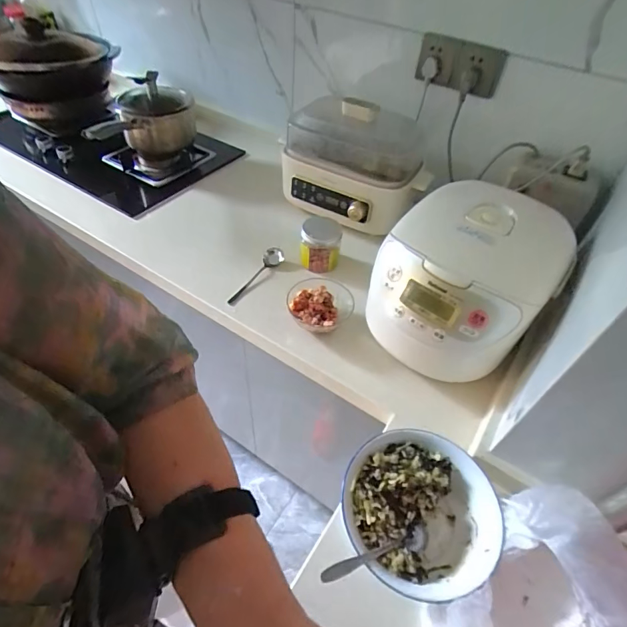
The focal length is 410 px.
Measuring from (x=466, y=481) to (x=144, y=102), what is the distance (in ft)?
3.74

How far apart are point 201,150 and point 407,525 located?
1093 millimetres

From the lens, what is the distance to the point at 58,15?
5.113 ft

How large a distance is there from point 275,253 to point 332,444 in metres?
0.86

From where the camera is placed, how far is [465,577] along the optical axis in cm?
47.0

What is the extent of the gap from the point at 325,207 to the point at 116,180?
644mm

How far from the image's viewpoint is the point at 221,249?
3.412 feet

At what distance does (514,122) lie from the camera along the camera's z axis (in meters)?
0.87

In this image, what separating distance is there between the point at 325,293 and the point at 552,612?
543 millimetres

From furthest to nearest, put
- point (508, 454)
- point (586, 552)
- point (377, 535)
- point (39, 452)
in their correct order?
1. point (508, 454)
2. point (377, 535)
3. point (586, 552)
4. point (39, 452)

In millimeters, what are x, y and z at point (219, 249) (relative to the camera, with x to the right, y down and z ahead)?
(-240, -163, 1040)

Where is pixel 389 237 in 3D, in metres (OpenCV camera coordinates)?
(0.119, -0.119, 0.641)

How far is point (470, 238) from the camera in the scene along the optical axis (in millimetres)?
603

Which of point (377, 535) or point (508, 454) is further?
point (508, 454)

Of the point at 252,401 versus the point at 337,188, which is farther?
the point at 252,401

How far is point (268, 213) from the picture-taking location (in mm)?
1001

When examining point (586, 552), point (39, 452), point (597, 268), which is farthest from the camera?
point (597, 268)

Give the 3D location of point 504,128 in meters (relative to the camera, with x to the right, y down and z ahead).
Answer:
(0.413, -0.401, 0.878)

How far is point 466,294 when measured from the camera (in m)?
0.56

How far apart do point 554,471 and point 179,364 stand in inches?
19.52

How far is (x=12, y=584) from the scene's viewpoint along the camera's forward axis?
0.670 ft

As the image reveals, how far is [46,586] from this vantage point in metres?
0.22

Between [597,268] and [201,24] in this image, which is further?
[201,24]
